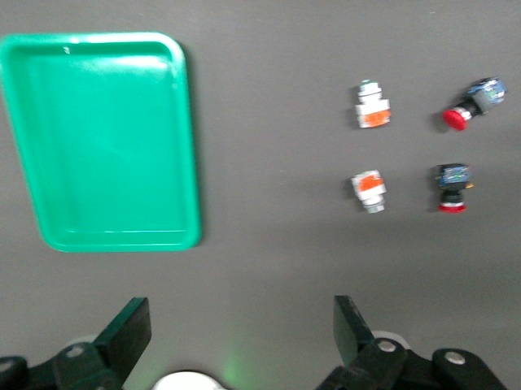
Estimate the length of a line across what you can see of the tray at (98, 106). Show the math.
Actual size ≈ 33.4 cm
Opposite edges: (90, 33), (110, 251)
Apparent size = √((110 − 90)² + (251 − 33)²) = 219 px
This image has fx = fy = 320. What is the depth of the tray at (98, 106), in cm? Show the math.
Distance from the camera = focal length × actual size / apparent size = 320 × 33.4 / 219 = 48.8 cm
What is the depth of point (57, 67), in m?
0.467
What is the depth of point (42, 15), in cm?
44.6
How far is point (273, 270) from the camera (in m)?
0.570
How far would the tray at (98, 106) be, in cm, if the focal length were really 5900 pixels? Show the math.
Distance from the camera = focal length × actual size / apparent size = 5900 × 33.4 / 219 = 899.8 cm
